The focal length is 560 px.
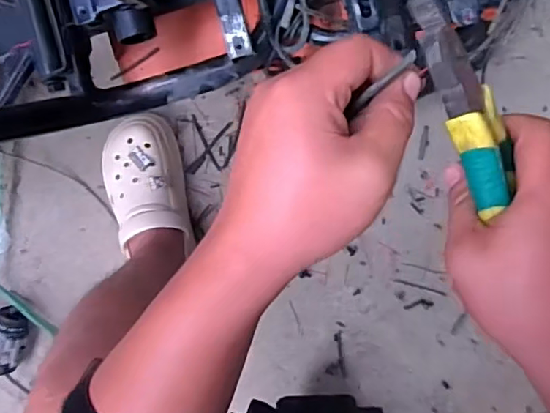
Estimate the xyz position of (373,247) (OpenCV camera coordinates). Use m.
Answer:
(0.152, 0.065, 0.885)

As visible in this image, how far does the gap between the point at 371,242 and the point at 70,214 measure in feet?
1.570

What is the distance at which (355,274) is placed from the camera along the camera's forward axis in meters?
0.886

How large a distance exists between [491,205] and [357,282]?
59.7 cm

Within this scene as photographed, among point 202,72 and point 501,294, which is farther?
point 202,72

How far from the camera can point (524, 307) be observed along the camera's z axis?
293 mm

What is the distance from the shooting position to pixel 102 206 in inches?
35.05

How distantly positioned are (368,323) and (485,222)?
0.613m

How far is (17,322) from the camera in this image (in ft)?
2.883

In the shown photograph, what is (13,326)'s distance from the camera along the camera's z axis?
87.5 centimetres

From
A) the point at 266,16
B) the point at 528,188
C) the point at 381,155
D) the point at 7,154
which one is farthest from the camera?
the point at 7,154

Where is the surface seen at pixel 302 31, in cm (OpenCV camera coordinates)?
(2.6, -17.0, 54.5)

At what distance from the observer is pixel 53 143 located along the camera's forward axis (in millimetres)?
860

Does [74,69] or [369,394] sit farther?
[369,394]

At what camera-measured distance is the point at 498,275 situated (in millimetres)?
297

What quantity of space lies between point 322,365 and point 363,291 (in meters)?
0.133

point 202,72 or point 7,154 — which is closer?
point 202,72

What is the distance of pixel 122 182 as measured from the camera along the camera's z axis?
81.2 cm

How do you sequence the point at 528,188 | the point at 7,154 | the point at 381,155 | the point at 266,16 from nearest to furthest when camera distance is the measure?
the point at 381,155, the point at 528,188, the point at 266,16, the point at 7,154

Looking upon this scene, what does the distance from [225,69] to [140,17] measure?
0.095m

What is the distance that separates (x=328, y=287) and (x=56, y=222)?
0.442m

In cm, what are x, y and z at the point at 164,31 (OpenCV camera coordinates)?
(-12.5, -19.6, 62.7)

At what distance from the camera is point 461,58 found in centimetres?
28.7
